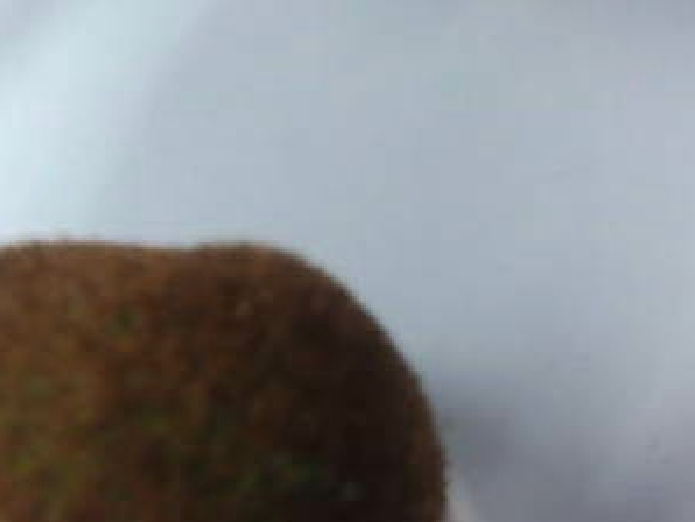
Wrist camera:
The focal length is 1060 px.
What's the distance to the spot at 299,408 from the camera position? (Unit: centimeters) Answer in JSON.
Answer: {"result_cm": 7.1}
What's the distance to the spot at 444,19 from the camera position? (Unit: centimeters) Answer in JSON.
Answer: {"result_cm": 18.2}
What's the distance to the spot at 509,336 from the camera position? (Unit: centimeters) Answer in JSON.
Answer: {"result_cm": 17.8}
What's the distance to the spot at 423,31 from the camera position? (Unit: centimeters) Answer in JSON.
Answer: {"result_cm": 18.3}
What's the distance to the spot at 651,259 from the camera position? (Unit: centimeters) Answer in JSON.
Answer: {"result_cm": 17.7}
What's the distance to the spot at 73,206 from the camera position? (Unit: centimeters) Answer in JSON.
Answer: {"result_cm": 18.6}
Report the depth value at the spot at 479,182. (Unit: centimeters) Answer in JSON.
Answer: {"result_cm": 18.0}
